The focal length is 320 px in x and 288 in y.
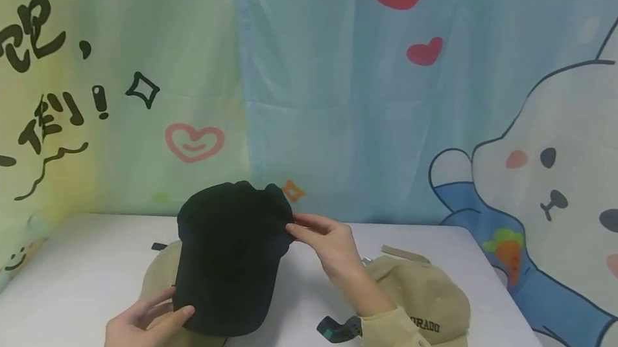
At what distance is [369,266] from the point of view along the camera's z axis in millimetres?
648

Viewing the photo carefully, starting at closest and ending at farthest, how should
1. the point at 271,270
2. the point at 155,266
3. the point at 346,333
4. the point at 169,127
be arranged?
the point at 346,333 → the point at 271,270 → the point at 155,266 → the point at 169,127

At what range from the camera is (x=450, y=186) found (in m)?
0.759

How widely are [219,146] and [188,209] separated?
9.04 inches

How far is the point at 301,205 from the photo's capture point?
0.749m

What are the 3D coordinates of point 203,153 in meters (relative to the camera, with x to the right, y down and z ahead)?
(-0.229, -0.048, 0.679)

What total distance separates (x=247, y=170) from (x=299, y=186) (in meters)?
0.123

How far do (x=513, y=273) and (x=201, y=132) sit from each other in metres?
0.736

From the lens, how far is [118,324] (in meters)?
0.365

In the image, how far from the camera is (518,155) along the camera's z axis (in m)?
0.638

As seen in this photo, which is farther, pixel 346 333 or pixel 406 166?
pixel 406 166

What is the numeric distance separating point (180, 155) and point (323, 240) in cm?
38.8

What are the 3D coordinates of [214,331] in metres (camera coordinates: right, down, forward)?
(-0.134, 0.251, 0.434)

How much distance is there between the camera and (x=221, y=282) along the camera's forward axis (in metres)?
0.447

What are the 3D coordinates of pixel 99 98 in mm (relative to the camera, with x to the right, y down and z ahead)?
(-386, -156, 564)

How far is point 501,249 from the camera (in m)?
0.750

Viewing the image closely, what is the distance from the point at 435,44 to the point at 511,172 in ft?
0.997

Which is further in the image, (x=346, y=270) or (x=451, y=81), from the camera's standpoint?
(x=451, y=81)

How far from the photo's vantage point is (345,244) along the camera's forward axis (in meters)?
0.467

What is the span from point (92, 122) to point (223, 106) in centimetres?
26.4

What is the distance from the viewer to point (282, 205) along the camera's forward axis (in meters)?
0.516

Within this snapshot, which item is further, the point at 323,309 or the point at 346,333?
the point at 323,309

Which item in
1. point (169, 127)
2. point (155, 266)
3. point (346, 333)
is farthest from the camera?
point (169, 127)
